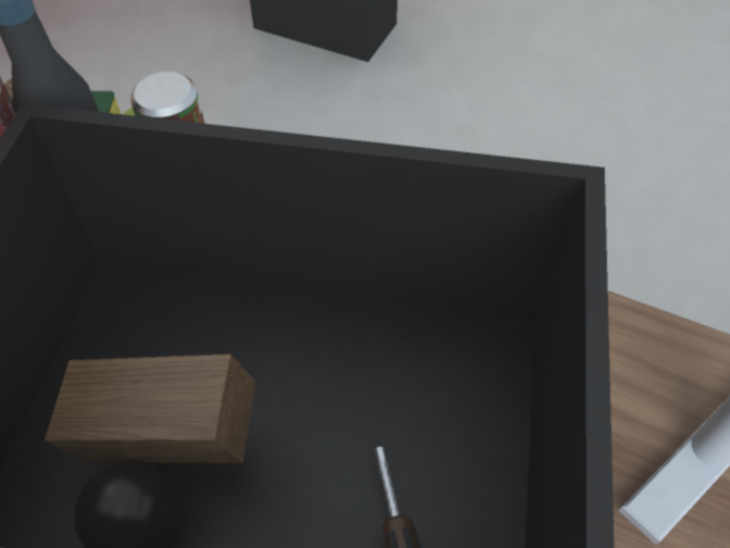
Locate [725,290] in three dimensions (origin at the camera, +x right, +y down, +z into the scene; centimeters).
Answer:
(69.4, 3.3, 144.9)

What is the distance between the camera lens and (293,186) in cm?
51.2

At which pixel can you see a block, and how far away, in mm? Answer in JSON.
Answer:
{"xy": [154, 409], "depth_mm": 454}

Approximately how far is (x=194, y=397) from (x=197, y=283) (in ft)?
0.61

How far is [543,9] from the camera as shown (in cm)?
198.2

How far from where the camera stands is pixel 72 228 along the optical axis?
577mm

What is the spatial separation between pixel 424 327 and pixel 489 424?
94mm

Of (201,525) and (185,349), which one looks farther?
(185,349)

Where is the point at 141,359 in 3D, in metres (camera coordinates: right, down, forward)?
(-0.148, 0.057, 0.476)

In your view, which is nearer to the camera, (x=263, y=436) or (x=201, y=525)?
(x=201, y=525)

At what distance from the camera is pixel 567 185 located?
0.47m

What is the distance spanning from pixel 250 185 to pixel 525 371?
0.831ft

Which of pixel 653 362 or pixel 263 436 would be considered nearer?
pixel 263 436

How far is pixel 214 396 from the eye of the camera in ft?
1.47

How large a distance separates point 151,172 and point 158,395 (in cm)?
16.8

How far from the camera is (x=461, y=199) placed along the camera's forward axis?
1.623 feet

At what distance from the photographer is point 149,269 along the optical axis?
628mm

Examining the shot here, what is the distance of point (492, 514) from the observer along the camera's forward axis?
0.51 meters
